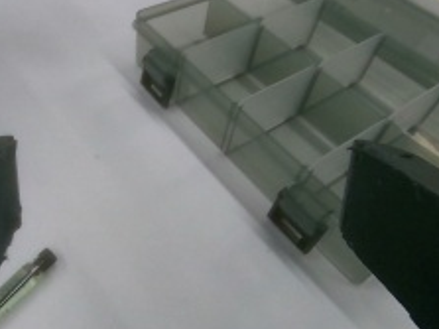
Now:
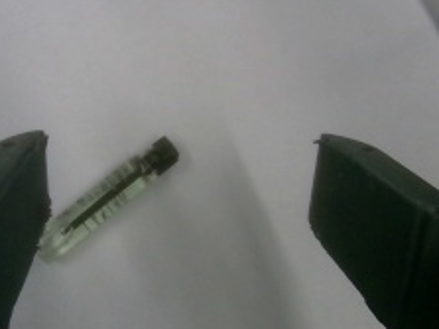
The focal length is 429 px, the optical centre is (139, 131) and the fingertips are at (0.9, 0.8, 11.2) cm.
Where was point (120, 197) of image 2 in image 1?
[18, 294]
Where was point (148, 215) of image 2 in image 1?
[39, 304]
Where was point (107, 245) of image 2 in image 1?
out of view
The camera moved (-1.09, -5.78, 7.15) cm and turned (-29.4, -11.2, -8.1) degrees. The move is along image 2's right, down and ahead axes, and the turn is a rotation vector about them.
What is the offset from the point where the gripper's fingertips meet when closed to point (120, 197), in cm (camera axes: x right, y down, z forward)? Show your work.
In image 1: (18, 294)
Lens distortion: small
Without the rotation = (18, 294) rotated by (29.4, 11.2, 8.1) degrees = (105, 53)
Parallax in y = 53 − 197 = -144 px
Pixels from centre = 53 − 131 = -78 px
Depth = (focal length × move down − pixels from centre × move ahead) / parallax = (429 × (-5.78) − (-78) × 7.15) / (-144) = (-2479.62 − (-557.7)) / (-144) = -1921.92 / (-144) = 13.3 cm
Right of the camera = (x − centre x) × depth / focal length = (120 − 139) × 13.3 / 429 = -0.6 cm
Down from the camera = (y − centre y) × depth / focal length = (197 − 131) × 13.3 / 429 = 2.0 cm
From the fingertips = (right, down, depth) − fingertips = (-0.6, 2.0, 13.3) − (0.9, 0.8, 11.2) = (-1.5, 1.2, 2.1) cm
Between the fingers? no
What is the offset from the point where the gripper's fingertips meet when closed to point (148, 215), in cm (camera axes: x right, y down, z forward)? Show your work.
In image 1: (39, 304)
Lens distortion: small
Without the rotation = (39, 304) rotated by (29.4, 11.2, 8.1) degrees = (123, 65)
Parallax in y = 65 − 215 = -150 px
Pixels from centre = 65 − 131 = -66 px
Depth = (focal length × move down − pixels from centre × move ahead) / parallax = (429 × (-5.78) − (-66) × 7.15) / (-150) = (-2479.62 − (-471.9)) / (-150) = -2007.72 / (-150) = 13.4 cm
Right of the camera = (x − centre x) × depth / focal length = (148 − 139) × 13.4 / 429 = 0.3 cm
Down from the camera = (y − centre y) × depth / focal length = (215 − 131) × 13.4 / 429 = 2.6 cm
From the fingertips = (right, down, depth) − fingertips = (0.3, 2.6, 13.4) − (0.9, 0.8, 11.2) = (-0.6, 1.8, 2.2) cm
Between the fingers? no
